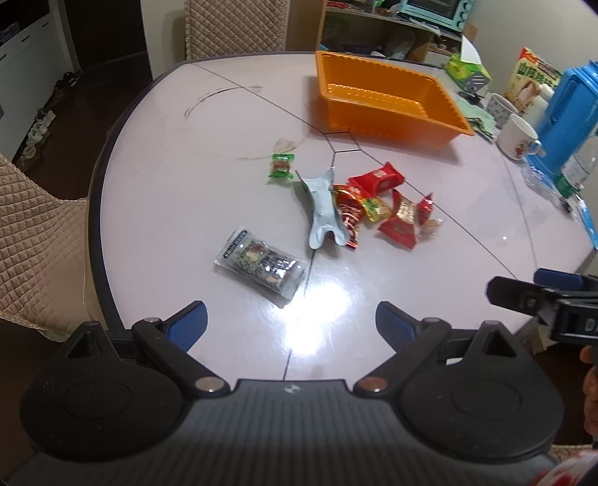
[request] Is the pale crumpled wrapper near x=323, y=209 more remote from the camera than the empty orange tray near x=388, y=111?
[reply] No
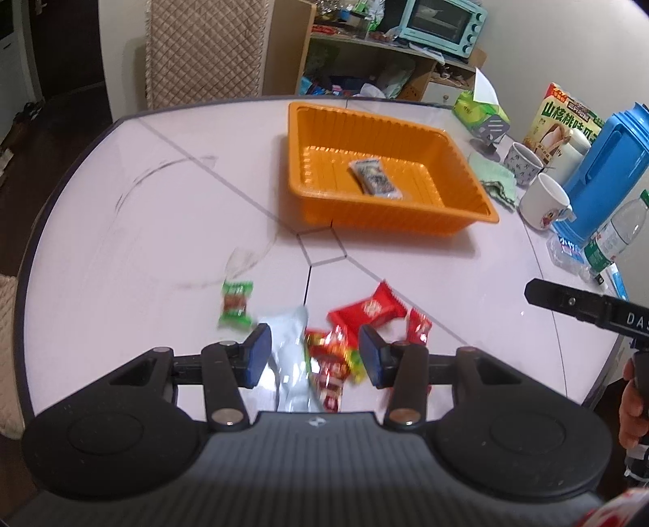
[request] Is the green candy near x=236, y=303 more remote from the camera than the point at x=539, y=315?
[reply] No
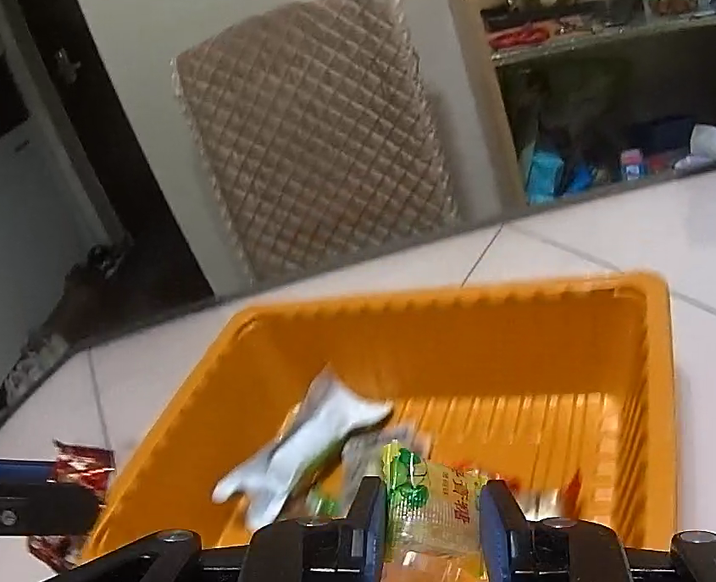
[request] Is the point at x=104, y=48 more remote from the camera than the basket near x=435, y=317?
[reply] Yes
